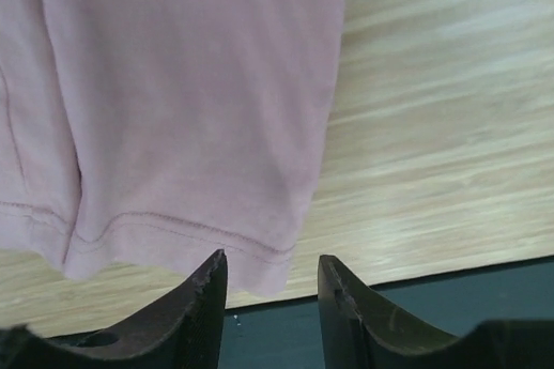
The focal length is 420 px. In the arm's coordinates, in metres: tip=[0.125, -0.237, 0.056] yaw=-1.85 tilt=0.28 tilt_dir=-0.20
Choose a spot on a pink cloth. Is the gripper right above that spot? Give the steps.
Pink cloth: pixel (137, 100)
Going straight down, the gripper lands at: (278, 194)
Offset right in the picture ≈ -0.055 m
Offset up in the picture ≈ 0.043 m
Picture right, in the arm's axes = (cos(yaw), sin(yaw)) = (cos(-1.85), sin(-1.85)) = (-0.276, -0.961)
Picture up, in the arm's axes = (-sin(yaw), cos(yaw)) = (0.961, -0.276)
Move = offset right * picture right + offset up * picture up = -0.055 * (-0.276, -0.961) + 0.043 * (0.961, -0.276) = (0.057, 0.041) m
Target = tip + move = (0.125, -0.237) + (0.057, 0.041) = (0.182, -0.196) m
Length of the move = sqrt(0.057^2 + 0.041^2) = 0.070 m
Lined up (within 0.02 m)? 0.070 >= 0.02, so no
